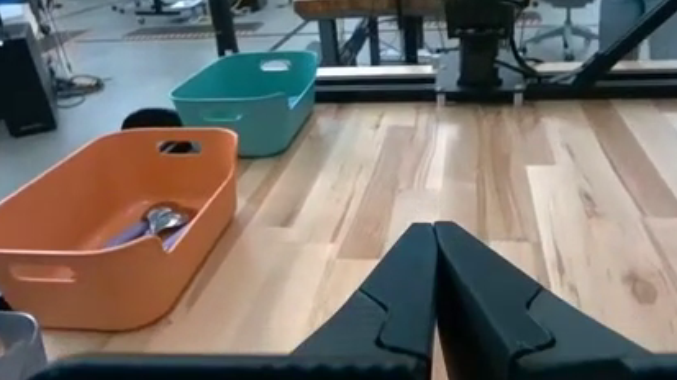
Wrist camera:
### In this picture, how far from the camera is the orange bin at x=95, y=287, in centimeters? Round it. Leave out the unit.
35

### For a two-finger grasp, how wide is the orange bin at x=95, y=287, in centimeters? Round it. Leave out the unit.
21

